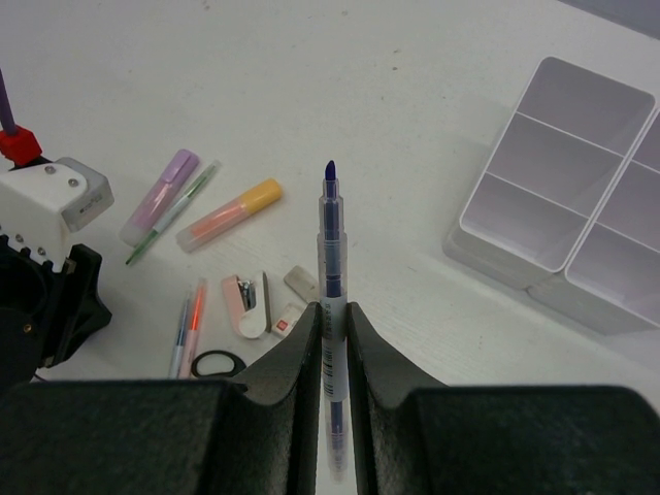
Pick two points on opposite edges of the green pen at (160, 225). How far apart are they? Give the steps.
Actual span ≈ 14.4 cm
Edges: (126, 263), (219, 162)
Span in pixels = √((219 - 126)² + (263 - 162)²) = 137 px
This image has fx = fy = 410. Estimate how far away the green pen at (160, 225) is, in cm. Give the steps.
Distance from the camera = focal length · actual span / span in pixels = 410 · 14.4 / 137 = 43.1 cm
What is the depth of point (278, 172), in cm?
44.7
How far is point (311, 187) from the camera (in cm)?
44.1
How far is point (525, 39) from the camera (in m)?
0.506
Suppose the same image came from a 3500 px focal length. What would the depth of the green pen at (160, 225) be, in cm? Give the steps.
Distance from the camera = focal length · actual span / span in pixels = 3500 · 14.4 / 137 = 367.9 cm
